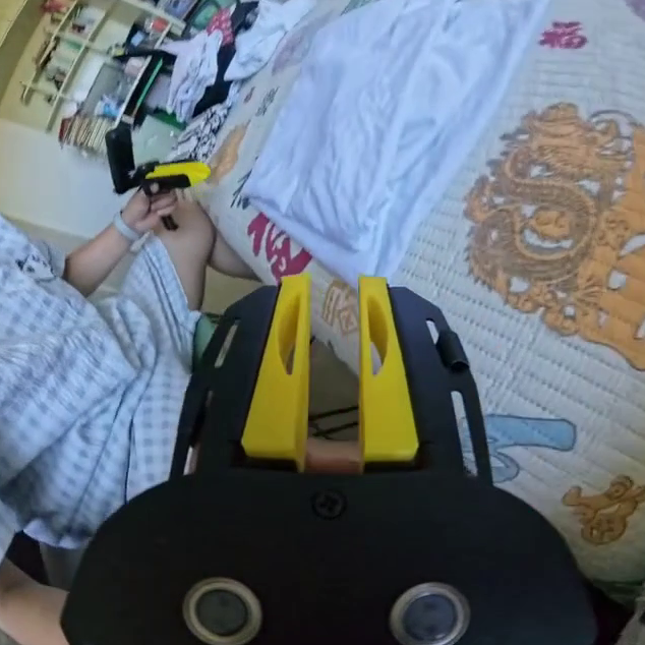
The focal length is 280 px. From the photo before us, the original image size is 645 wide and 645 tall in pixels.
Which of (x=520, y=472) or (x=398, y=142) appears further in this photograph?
(x=398, y=142)

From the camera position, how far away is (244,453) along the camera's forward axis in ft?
0.21

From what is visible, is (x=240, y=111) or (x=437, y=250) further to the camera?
(x=240, y=111)

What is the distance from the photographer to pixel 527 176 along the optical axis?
126 millimetres

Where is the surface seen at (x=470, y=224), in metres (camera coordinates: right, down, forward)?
(0.090, -0.058, 0.152)

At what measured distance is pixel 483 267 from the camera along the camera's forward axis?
145 millimetres

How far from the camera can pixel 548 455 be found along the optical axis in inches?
4.28

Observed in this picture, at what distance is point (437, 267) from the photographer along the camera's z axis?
16.7 cm

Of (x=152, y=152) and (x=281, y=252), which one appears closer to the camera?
(x=281, y=252)

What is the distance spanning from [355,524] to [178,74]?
851 millimetres

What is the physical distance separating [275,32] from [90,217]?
2.29 m

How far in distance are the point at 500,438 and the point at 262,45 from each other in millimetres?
737

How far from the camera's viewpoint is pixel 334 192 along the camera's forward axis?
7.69 inches

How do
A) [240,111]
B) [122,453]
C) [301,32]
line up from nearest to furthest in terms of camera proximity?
[122,453] < [301,32] < [240,111]

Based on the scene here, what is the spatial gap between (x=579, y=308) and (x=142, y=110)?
2.33 meters

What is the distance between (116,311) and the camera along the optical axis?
12.87 inches

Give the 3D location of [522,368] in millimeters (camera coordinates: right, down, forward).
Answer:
(102, 27, 125)

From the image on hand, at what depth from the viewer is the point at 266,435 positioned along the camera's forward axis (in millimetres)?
66

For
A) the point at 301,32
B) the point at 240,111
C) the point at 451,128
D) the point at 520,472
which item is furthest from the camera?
the point at 240,111

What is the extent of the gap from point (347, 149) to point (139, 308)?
34.0cm

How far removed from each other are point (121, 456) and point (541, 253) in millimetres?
405

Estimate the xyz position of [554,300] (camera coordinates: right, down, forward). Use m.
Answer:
(0.118, -0.007, 0.116)

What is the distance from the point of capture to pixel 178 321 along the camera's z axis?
0.41m
